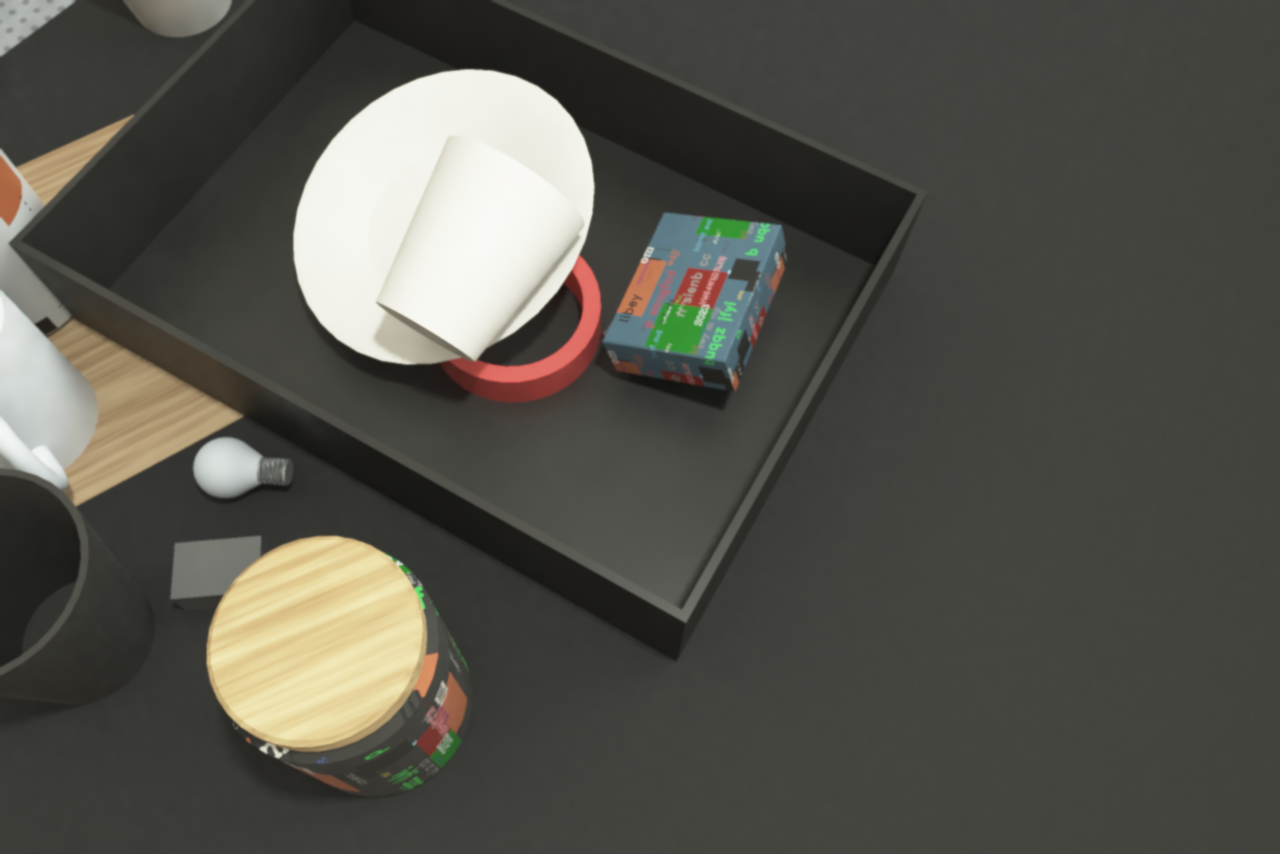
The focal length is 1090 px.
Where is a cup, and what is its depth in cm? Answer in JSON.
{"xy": [476, 247], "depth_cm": 49.4}
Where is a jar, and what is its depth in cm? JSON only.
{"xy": [340, 666], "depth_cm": 39.4}
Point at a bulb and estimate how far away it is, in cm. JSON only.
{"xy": [237, 468], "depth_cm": 54.2}
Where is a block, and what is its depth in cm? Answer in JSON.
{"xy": [211, 568], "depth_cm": 52.7}
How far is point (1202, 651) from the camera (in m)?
0.54
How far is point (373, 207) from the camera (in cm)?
60.3
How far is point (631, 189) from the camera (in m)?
0.65
